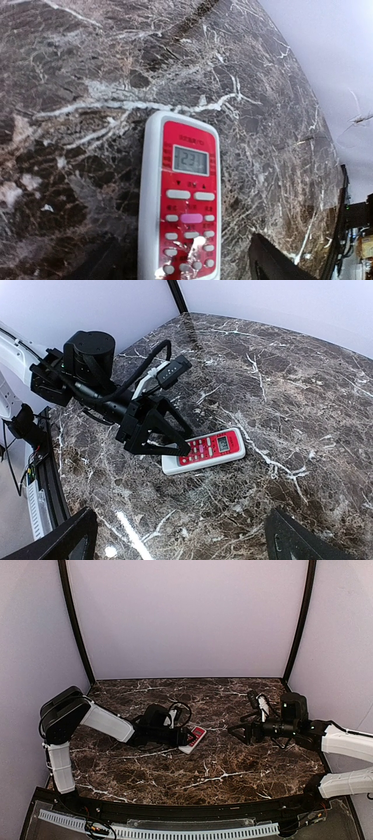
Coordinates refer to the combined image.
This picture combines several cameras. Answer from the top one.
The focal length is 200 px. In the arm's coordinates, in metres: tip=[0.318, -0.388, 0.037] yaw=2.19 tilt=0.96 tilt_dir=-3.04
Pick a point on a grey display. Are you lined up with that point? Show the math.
Grey display: pixel (191, 160)
Spot straight below the gripper: (177, 245)
Error right in the image ≈ 0.011 m
Error up in the image ≈ 0.050 m
Image right, in the arm's axes = (cos(yaw), sin(yaw)) = (cos(2.19), sin(2.19)) = (-0.580, 0.814)
Image up, in the arm's axes = (-sin(yaw), cos(yaw)) = (-0.814, -0.580)
Move = error right × image right + error up × image up = 0.011 × (-0.580, 0.814) + 0.050 × (-0.814, -0.580) = (-0.047, -0.020) m
Target = tip + move = (0.318, -0.388) + (-0.047, -0.020) = (0.271, -0.408) m
Length of the move = √((-0.047)² + (-0.020)²) = 0.051 m
Lined up (within 0.02 m)? 0.051 ≥ 0.02, so no
